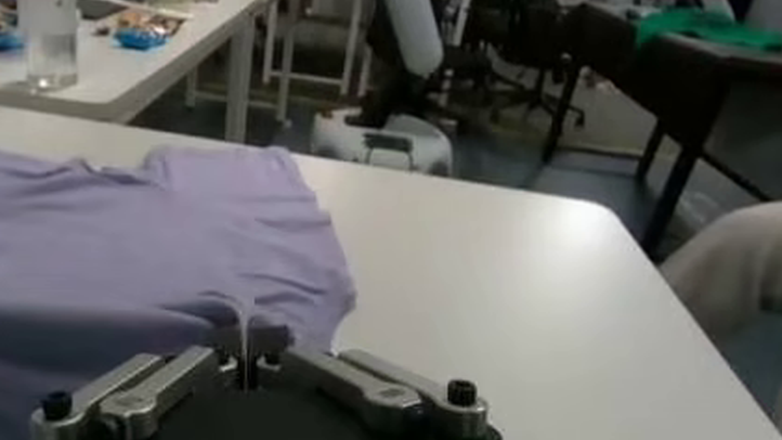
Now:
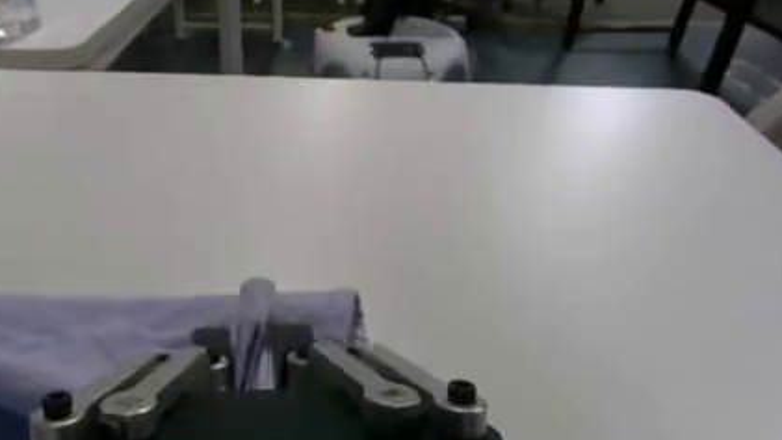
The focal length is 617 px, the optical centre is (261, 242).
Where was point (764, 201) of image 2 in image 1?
[620, 287]
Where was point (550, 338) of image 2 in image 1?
[436, 356]
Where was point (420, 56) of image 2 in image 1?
[408, 151]
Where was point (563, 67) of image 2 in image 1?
[540, 178]
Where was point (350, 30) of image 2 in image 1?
[347, 119]
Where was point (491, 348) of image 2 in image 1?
[392, 356]
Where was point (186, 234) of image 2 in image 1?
[180, 254]
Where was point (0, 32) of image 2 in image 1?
[43, 82]
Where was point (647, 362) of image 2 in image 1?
[500, 378]
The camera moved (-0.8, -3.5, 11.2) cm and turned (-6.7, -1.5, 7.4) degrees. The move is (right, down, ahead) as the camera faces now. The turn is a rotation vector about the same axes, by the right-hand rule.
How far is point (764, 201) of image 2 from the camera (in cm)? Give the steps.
Match in image 1: (620, 287)
Lens distortion: small
Without the rotation = (620, 287) rotated by (6.7, 1.5, -7.4) degrees = (641, 167)
Disparity in x = 641 - 764 = -123 px
Pixels from centre = 641 - 261 = 380 px
Depth = (focal length * move right - pixels from centre * move ahead) / disparity = (617 * (-0.8) - 380 * 11.2) / (-123) = (-493.6 - 4256) / (-123) = -4749.6 / (-123) = 38.6 cm
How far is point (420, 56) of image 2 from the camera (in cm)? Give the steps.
Match in image 1: (408, 151)
Lens distortion: small
Without the rotation = (408, 151) rotated by (6.7, 1.5, -7.4) degrees = (411, 55)
Disparity in x = 411 - 420 = -9 px, too small to triangulate
Depth ≈ 209.7 cm
